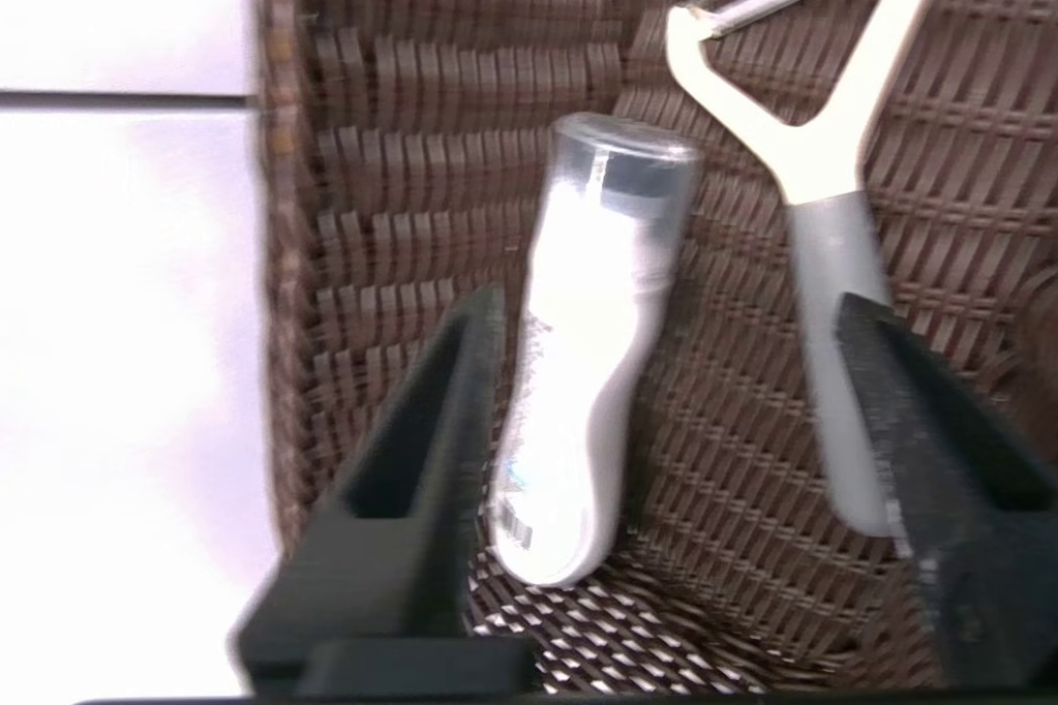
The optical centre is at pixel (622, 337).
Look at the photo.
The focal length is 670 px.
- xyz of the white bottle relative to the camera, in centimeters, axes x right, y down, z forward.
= (0.0, -3.9, 16.8)
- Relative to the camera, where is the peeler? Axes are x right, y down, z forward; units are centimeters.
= (4.4, -4.3, 15.4)
